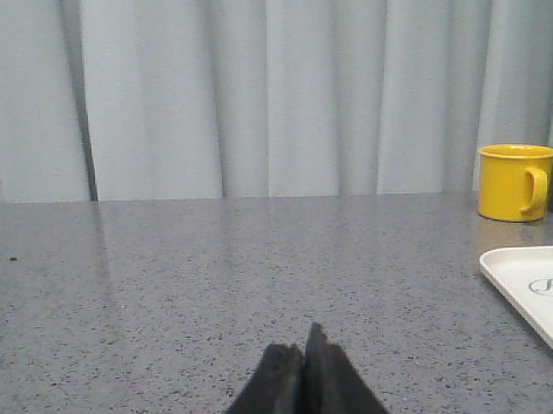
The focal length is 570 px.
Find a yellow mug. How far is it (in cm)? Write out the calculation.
Pixel: (514, 170)
Endpoints: (481, 182), (549, 183)
Size in the image = sqrt((549 - 481)^2 + (183 - 182)^2) = 68 px
True size ≈ 6.7 cm
Distance = focal length * true size / size in the image = 570 * 6.7 / 68 = 56.2 cm
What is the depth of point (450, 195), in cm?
70.4
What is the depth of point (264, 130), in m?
0.689
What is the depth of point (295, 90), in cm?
66.3
